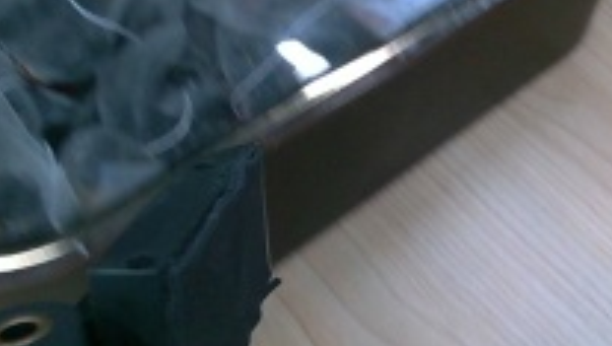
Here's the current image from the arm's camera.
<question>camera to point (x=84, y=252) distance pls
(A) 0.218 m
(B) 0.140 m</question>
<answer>(B) 0.140 m</answer>
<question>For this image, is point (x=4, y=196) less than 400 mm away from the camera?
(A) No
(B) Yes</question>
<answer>(B) Yes</answer>
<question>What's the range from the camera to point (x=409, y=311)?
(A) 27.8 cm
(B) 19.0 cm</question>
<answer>(B) 19.0 cm</answer>
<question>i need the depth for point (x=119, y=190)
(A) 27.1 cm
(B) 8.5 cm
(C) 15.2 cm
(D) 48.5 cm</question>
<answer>(C) 15.2 cm</answer>
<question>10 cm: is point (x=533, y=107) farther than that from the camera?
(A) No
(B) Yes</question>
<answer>(B) Yes</answer>
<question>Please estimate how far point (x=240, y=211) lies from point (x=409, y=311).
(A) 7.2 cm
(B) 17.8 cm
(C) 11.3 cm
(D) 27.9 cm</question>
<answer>(C) 11.3 cm</answer>
